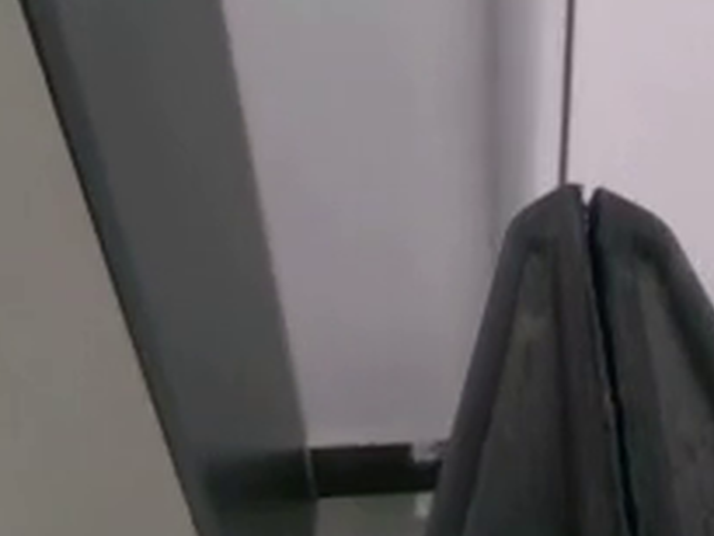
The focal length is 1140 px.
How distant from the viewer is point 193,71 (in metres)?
0.618

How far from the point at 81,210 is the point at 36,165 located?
26 mm

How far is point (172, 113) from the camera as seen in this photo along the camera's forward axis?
568 mm

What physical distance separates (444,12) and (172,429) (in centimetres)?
32.2

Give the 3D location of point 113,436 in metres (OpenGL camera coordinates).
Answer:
(-0.116, -0.081, -0.569)

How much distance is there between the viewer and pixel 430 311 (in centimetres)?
92.0

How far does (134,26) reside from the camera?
50.9cm

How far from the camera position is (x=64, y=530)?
24.83 inches

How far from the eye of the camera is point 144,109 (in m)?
0.515

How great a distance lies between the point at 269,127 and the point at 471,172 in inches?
5.70

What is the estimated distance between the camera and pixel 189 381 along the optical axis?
577 mm

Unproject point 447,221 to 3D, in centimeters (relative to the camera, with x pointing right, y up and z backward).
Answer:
(6.7, 3.4, -85.1)

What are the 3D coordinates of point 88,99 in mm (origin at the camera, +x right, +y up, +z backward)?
(-97, 61, -435)

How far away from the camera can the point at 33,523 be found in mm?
626

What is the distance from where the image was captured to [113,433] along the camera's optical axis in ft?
1.858
